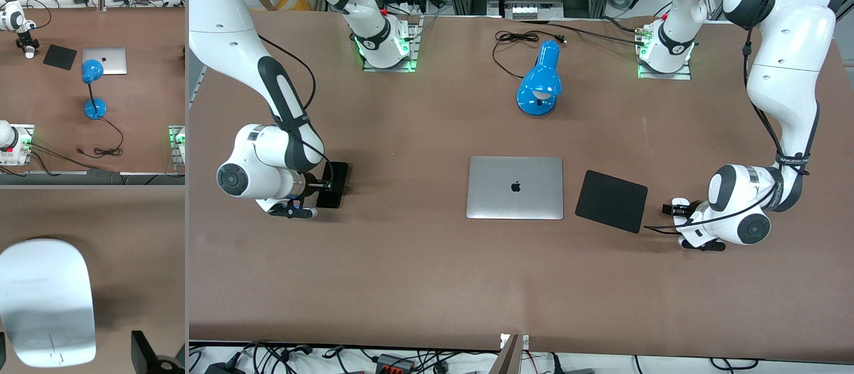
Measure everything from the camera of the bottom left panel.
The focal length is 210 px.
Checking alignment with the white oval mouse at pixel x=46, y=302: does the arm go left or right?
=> Left.
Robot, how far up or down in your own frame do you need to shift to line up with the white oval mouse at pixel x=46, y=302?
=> 34mm up.
